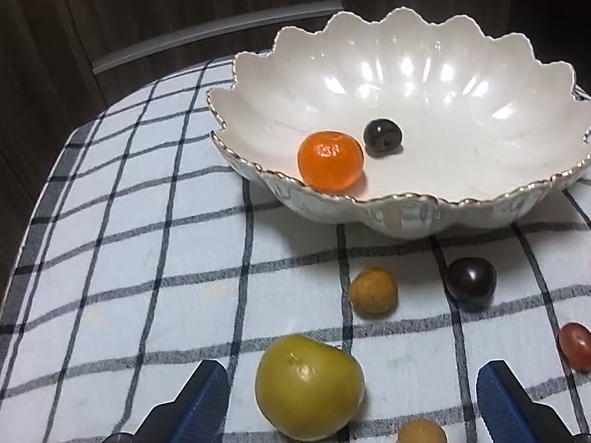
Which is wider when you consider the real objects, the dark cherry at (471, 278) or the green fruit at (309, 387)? The green fruit.
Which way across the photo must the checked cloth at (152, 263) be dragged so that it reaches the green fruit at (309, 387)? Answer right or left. Right.
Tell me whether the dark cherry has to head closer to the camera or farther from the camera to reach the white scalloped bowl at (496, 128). Farther.
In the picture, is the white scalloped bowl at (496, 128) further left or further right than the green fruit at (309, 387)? Right.
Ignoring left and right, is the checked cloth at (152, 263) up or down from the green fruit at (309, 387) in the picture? Up.
